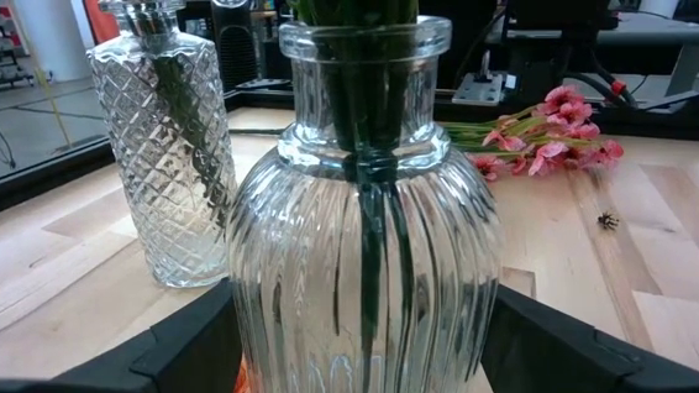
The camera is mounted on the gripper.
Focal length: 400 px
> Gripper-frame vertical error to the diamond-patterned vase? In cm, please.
up 2.1 centimetres
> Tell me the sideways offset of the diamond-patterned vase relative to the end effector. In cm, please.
left 8.1 centimetres
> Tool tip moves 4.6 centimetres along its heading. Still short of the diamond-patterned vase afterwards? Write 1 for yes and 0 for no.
1
